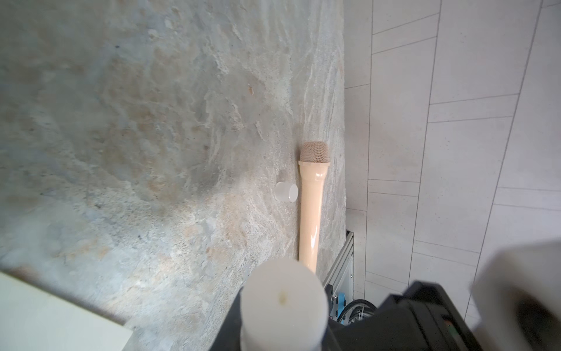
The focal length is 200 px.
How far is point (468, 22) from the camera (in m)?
0.373
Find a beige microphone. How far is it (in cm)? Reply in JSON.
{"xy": [314, 154], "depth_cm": 29.4}
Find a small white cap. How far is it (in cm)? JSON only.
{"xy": [285, 189], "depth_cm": 27.3}
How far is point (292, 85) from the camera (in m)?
0.291
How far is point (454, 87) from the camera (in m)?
0.411
